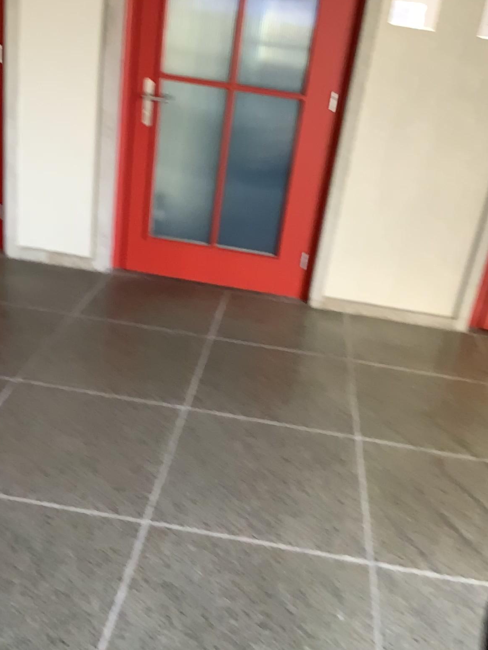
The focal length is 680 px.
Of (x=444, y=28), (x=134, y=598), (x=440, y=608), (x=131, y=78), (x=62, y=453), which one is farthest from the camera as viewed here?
(x=131, y=78)

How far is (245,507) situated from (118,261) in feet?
6.84

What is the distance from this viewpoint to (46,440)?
7.78 ft

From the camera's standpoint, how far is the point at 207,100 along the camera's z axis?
418 cm

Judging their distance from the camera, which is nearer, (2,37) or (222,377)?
(222,377)

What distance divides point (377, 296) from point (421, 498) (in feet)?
5.39

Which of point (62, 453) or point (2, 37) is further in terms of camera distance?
point (2, 37)

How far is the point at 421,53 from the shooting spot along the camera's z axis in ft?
10.8

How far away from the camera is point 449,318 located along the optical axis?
12.5 feet

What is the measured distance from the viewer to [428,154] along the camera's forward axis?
348 cm

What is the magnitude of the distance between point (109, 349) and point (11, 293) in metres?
0.78

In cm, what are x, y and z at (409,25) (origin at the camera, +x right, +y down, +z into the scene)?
(80, -145, 325)

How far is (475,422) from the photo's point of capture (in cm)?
291

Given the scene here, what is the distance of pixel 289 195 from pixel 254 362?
105cm

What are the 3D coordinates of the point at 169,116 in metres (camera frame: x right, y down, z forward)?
(-0.49, -1.36, 4.40)

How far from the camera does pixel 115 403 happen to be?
8.72 ft

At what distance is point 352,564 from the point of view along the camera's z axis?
203cm

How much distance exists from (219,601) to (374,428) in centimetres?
115

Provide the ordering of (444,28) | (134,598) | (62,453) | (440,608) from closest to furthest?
(134,598), (440,608), (62,453), (444,28)

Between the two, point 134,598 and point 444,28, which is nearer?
point 134,598

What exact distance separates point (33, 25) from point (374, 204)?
6.54 feet

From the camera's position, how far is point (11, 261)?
386 centimetres

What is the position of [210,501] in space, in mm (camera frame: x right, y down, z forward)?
(-109, 571, 2202)
